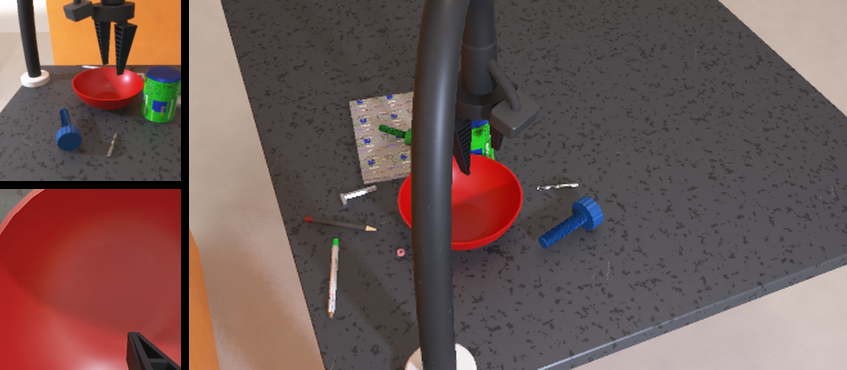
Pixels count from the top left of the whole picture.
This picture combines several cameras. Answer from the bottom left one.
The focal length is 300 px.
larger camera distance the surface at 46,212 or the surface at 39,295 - The surface at 39,295.
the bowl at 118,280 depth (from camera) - 231 mm.
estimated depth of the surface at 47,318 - 229 mm.
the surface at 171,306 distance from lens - 236 mm.
